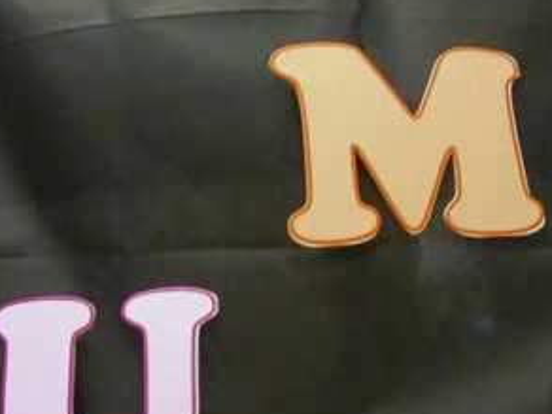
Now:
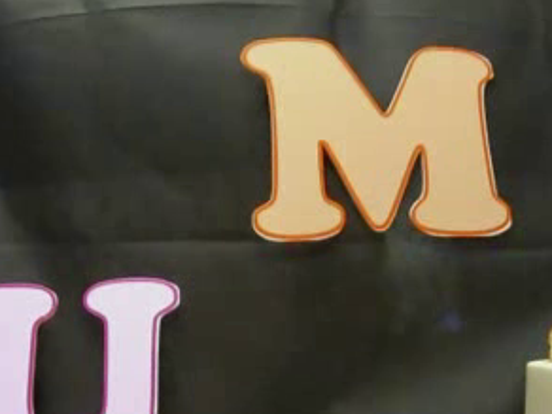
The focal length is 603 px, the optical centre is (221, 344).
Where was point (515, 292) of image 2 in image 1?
[551, 290]
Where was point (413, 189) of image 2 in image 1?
[446, 191]
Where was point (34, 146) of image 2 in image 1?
[66, 158]
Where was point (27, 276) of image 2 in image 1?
[64, 289]
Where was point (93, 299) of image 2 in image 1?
[131, 310]
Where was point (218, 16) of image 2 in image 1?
[243, 22]
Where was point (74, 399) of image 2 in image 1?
[115, 410]
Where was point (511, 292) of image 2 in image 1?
[547, 290]
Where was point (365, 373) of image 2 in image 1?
[405, 376]
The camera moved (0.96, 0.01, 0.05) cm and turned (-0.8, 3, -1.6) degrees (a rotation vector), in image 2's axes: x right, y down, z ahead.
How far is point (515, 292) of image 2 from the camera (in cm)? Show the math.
Same point in image 1: (551, 290)
Lens distortion: too large to triangulate
Depth: about 73.6 cm
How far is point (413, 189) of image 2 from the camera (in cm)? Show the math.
Same point in image 1: (446, 191)
Lens distortion: too large to triangulate
Depth: about 73.9 cm
